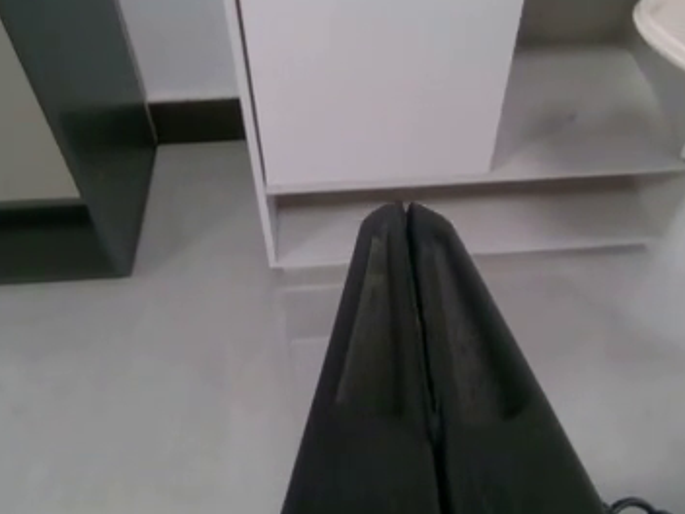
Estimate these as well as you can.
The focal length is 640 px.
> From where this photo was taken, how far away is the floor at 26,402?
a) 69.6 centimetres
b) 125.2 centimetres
a)
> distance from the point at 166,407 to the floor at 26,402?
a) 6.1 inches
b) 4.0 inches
a)
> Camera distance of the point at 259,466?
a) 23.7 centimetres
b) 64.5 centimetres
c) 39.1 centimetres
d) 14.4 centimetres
b)
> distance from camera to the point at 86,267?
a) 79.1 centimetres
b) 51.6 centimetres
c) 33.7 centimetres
a)
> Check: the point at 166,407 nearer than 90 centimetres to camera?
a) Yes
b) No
a)
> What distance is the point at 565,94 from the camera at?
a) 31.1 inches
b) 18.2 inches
a)
